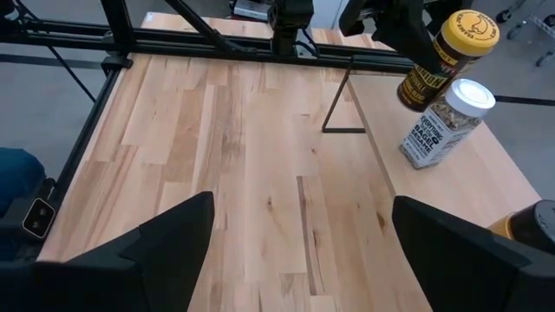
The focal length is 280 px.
After spinning the image half a turn, is the tan-lidded jar at (466, 38) on the left-hand side?
Answer:
Yes
If you pan a magnifier downward starting at the photo's top edge, which of the white-lidded jar at (452, 117) or the tan-lidded jar at (466, 38) does it pass over first?
Answer:
The tan-lidded jar
Should a rope on the lid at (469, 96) be pulled leftwards to centre it in the frame?
Answer:
Yes
